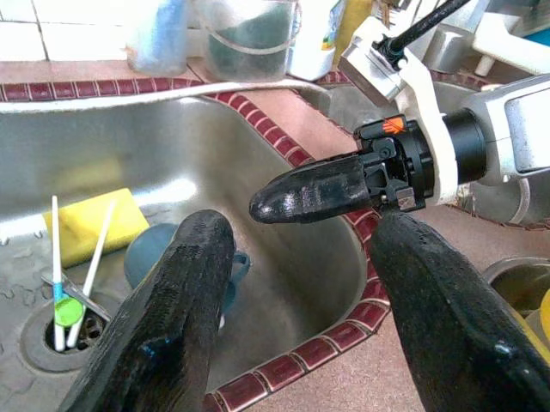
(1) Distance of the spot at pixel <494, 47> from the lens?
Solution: about 23.1 in
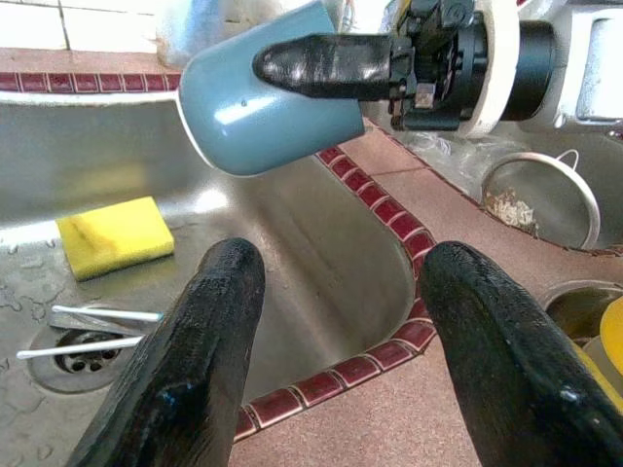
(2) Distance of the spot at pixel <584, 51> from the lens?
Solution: about 6.7 in
